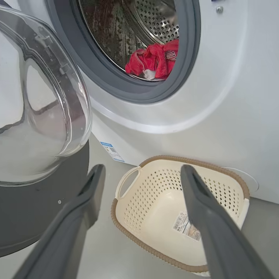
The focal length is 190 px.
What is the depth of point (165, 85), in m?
0.392
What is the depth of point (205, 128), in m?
0.397
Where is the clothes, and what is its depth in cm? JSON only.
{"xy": [156, 58], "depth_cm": 46.2}
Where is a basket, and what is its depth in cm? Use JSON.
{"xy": [137, 239], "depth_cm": 41.4}
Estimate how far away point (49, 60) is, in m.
0.315
